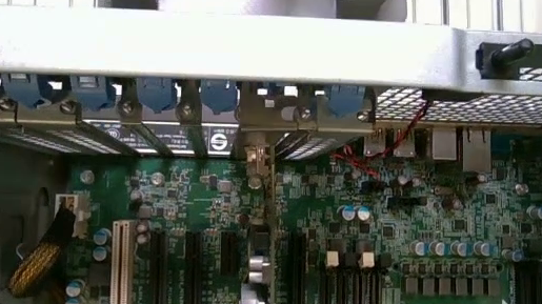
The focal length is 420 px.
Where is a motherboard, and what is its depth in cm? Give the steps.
Location: (395, 259)
Edge pixels: (66, 263), (523, 275)
Size in the image = √((523 − 66)² + (275 − 263)²) = 457 px
Physical size ≈ 27.8 cm
Distance = focal length × physical size / size in the image = 420 × 27.8 / 457 = 25.5 cm
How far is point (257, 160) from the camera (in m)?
0.212
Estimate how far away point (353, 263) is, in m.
0.234
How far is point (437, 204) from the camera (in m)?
0.257
